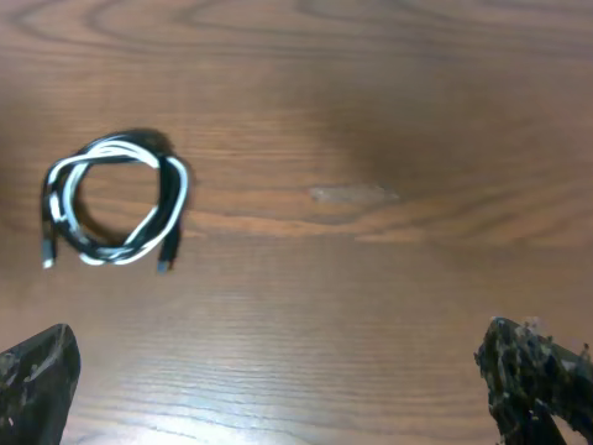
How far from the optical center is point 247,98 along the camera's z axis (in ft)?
1.349

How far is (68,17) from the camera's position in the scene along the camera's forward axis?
17.15 inches

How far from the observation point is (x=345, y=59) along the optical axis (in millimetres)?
420

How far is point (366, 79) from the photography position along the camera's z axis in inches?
16.31

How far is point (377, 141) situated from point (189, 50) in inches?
8.79

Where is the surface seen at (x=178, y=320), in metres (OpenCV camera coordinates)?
(-0.109, 0.090, 0.363)

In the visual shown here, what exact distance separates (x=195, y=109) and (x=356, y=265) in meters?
0.226

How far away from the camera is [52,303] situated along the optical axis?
36.6 cm

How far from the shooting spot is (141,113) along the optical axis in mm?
409

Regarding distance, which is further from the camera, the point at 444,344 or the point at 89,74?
the point at 89,74

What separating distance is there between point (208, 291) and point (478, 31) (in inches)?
14.99

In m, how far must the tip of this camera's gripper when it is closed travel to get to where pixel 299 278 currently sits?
0.276

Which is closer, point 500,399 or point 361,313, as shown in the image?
point 500,399

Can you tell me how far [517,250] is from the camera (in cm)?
37.4

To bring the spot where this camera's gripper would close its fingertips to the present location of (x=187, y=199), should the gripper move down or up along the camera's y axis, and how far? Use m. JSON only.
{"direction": "up", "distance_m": 0.057}

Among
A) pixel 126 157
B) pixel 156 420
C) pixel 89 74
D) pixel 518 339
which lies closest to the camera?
pixel 518 339

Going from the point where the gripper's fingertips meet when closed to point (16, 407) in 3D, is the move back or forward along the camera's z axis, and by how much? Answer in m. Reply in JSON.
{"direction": "back", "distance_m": 0.024}

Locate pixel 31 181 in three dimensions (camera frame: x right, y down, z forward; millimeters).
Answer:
(-272, -42, 393)

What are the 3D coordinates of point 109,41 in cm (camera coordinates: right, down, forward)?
(-20.7, -20.0, 42.8)

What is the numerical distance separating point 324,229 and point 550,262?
0.204 metres

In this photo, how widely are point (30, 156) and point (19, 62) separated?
0.117 m

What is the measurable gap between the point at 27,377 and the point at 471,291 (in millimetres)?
360

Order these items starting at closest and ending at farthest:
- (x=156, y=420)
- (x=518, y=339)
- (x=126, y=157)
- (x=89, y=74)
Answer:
(x=518, y=339) < (x=156, y=420) < (x=126, y=157) < (x=89, y=74)

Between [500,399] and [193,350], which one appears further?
[193,350]

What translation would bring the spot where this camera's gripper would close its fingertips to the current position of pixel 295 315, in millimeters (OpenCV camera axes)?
(5, 50, 268)

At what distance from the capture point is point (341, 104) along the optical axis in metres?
0.408

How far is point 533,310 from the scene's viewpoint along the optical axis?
14.27 inches
